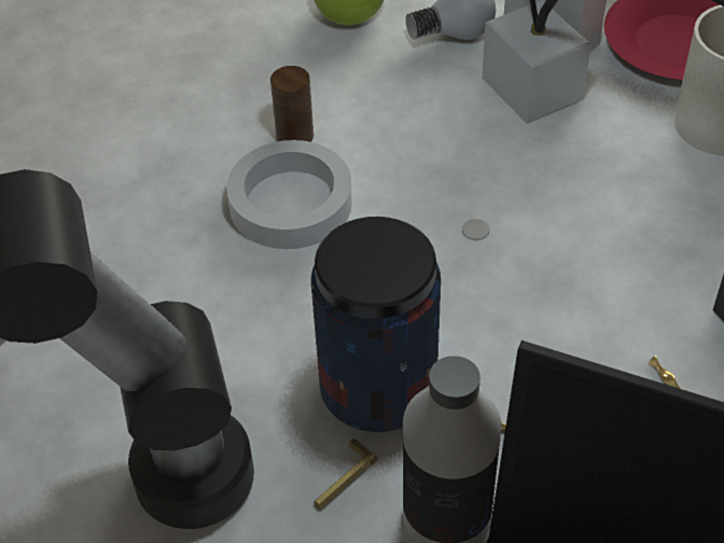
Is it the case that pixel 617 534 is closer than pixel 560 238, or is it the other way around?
pixel 617 534

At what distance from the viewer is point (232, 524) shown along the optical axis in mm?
860

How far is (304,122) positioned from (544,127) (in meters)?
0.214

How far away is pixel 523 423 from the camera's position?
0.751 m

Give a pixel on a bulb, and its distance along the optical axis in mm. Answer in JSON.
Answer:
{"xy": [451, 18], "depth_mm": 1160}

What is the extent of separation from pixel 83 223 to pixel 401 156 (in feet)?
1.484

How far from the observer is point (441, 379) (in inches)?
29.04

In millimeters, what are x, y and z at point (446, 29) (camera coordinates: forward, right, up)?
(1168, 79, 226)

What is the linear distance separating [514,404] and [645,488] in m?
0.092

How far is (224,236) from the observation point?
1.037 meters

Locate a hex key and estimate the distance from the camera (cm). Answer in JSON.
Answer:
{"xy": [349, 474], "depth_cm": 87.7}

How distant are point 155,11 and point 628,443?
722mm

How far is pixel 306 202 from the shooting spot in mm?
1060

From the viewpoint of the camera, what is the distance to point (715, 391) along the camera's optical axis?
0.924m

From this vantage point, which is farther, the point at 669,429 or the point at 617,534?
the point at 617,534

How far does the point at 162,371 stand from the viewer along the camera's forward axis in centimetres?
74.8

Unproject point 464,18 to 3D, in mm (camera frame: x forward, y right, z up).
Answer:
(1158, 95, 234)

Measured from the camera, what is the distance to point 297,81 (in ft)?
3.476

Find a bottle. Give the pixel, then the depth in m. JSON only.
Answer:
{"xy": [450, 456], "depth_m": 0.755}
